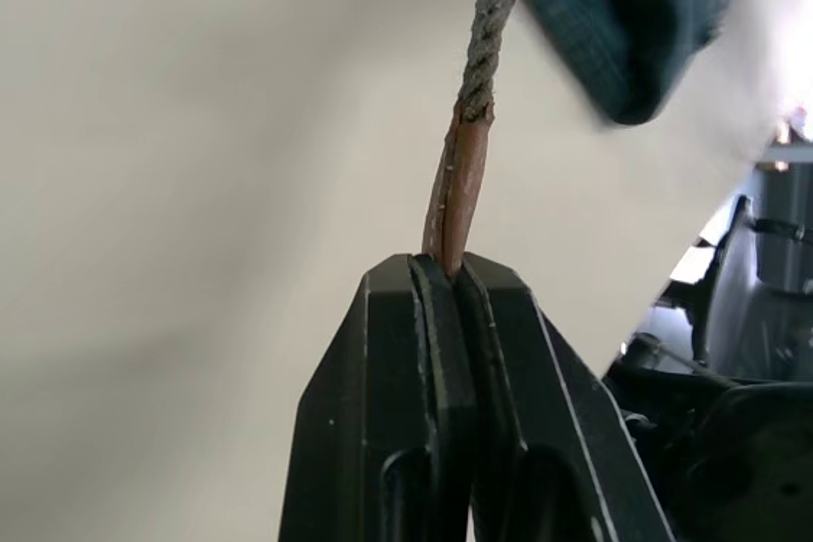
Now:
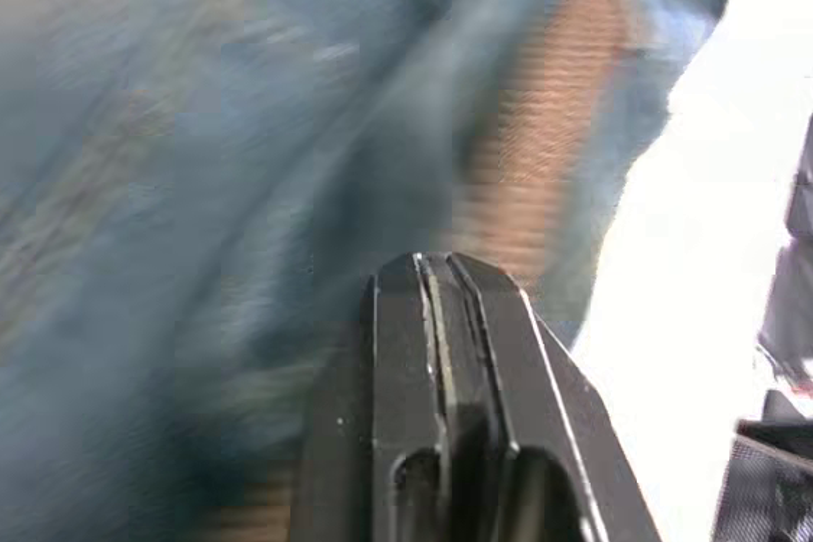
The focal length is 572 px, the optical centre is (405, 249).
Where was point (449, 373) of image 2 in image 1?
moved
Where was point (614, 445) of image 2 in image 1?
on the gripper
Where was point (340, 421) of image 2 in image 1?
on the gripper
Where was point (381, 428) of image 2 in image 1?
on the gripper
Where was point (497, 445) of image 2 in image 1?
on the gripper
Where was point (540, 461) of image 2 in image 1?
on the gripper
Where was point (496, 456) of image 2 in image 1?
on the gripper
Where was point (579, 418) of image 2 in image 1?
on the gripper
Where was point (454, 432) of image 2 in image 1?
on the gripper
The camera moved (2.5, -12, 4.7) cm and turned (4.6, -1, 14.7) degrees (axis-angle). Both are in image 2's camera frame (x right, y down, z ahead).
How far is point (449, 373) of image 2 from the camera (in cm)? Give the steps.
In image 1: it moved, so can't triangulate
Depth by eye ≈ 6.4 cm
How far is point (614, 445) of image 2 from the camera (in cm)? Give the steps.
In image 1: it moves with the camera, so can't triangulate
Depth by eye ≈ 6.0 cm
